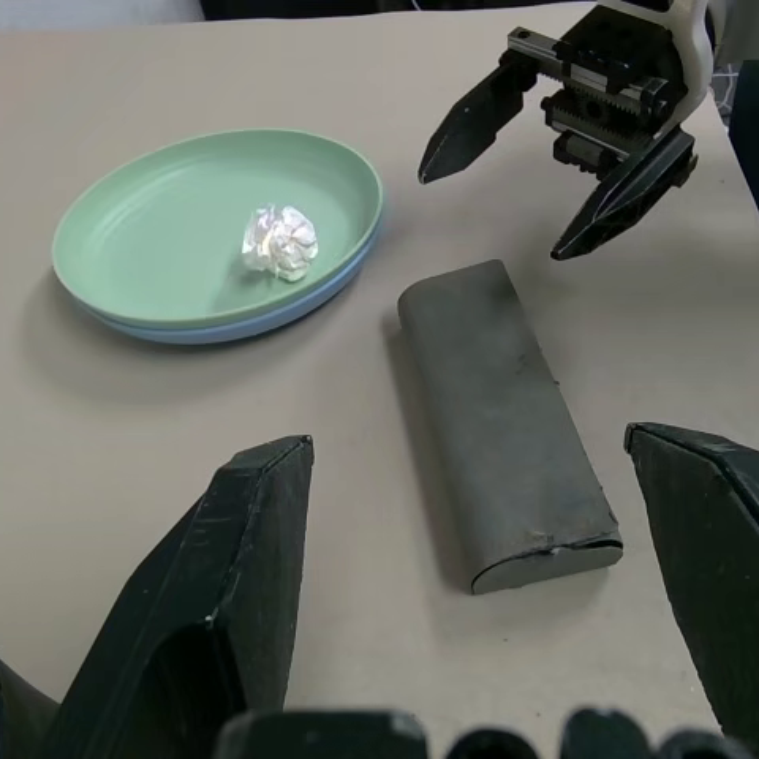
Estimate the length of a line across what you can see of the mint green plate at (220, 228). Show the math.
Real size ≈ 18.8 cm
Edge pixels: (54, 266), (379, 193)
Apparent size = sqrt((379 - 54)^2 + (266 - 193)^2) = 333 px
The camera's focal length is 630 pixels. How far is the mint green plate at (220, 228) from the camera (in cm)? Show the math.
Distance from the camera = focal length * real size / apparent size = 630 * 18.8 / 333 = 35.6 cm
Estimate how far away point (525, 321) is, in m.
0.295
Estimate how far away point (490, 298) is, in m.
0.305
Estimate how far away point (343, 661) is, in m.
0.230
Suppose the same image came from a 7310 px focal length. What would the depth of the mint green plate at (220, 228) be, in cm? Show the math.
Distance from the camera = focal length * real size / apparent size = 7310 * 18.8 / 333 = 412.7 cm
